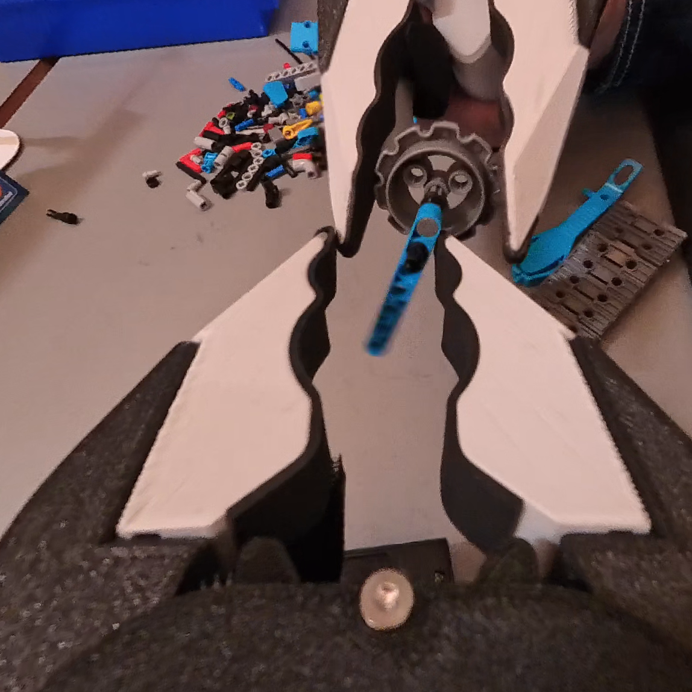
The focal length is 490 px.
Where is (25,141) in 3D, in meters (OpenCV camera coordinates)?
(-0.252, -0.166, 0.396)

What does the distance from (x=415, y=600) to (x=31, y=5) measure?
543mm

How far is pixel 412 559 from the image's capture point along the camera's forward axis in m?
0.186

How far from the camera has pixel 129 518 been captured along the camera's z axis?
70mm

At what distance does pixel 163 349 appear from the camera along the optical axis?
0.922ft

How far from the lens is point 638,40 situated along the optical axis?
0.750ft

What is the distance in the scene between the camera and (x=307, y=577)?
0.212 meters

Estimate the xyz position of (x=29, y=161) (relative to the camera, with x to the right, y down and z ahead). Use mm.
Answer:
(-239, -145, 383)

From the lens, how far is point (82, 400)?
27.6cm

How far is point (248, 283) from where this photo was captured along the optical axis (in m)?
0.291

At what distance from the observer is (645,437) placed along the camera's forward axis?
0.236 feet

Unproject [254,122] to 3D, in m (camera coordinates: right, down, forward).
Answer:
(-0.066, -0.169, 0.352)

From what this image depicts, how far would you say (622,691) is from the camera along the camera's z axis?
0.155 feet
